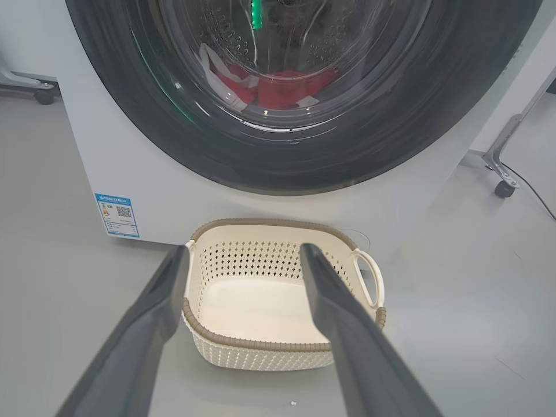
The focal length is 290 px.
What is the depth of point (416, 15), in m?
0.264
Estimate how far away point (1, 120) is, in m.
0.668
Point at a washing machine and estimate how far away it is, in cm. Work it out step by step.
Position in the image: (269, 109)
Edge pixels: (73, 131), (479, 131)
Apparent size = 479 - 73 = 406 px
Actual size ~ 45.8 cm
Depth = focal length * actual size / apparent size = 290 * 45.8 / 406 = 32.7 cm
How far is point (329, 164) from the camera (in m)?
0.321
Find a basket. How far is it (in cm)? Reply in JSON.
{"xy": [246, 304], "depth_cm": 44.3}
